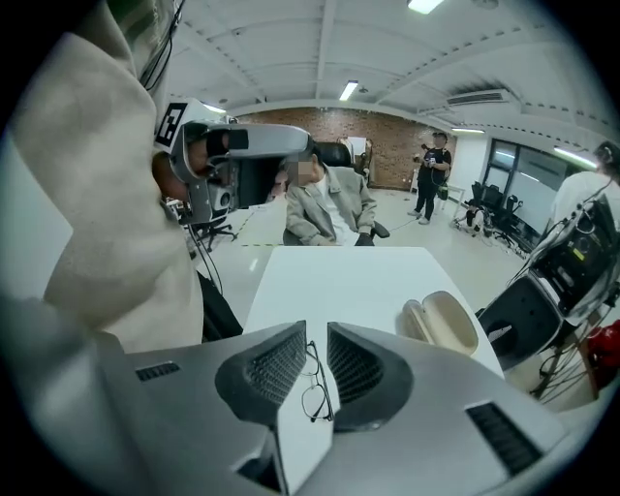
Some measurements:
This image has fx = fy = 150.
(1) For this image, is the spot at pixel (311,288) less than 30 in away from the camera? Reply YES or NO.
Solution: YES.
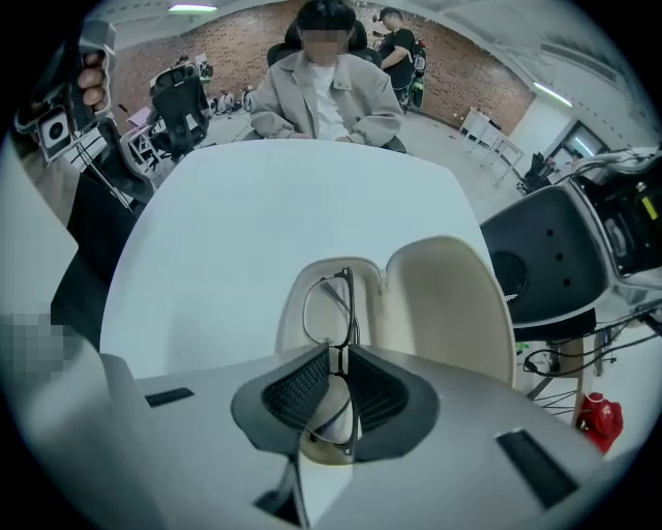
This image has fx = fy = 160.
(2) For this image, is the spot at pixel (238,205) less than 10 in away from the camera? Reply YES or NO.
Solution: YES.
